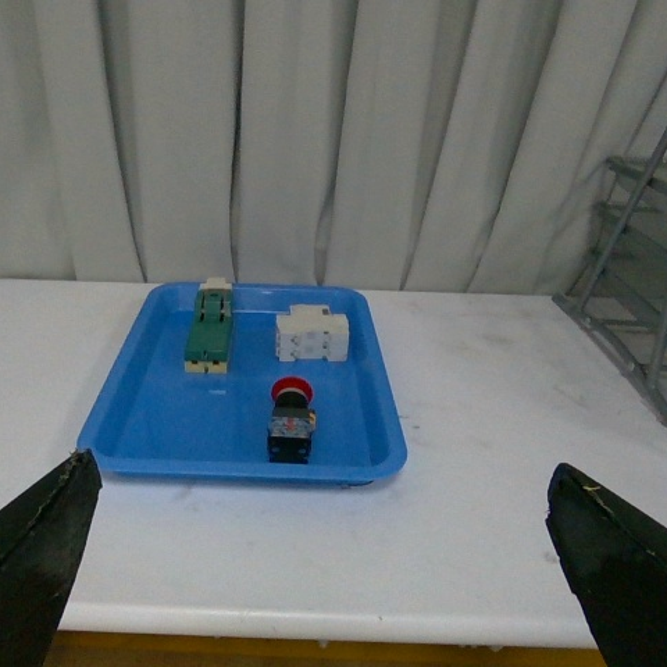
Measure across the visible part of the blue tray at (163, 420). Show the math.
Physical size ≈ 26.2 cm
Opposite edges: (107, 376), (389, 388)
Apparent size = √((389 − 107)² + (388 − 376)²) = 282 px
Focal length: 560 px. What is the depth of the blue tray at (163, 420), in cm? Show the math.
Distance = focal length × physical size / apparent size = 560 × 26.2 / 282 = 52.0 cm
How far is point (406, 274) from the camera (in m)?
0.74
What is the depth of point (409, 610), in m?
0.36
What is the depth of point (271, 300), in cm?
69.2
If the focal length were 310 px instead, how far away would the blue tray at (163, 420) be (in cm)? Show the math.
Distance = focal length × physical size / apparent size = 310 × 26.2 / 282 = 28.8 cm
